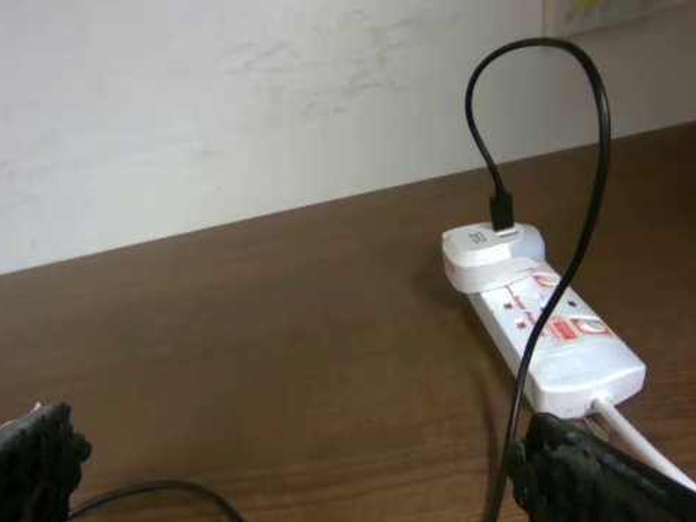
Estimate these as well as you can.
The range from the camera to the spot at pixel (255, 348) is 39.0 centimetres.
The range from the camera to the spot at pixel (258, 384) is 35.1 centimetres.
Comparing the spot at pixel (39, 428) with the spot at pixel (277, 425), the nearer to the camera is the spot at pixel (39, 428).
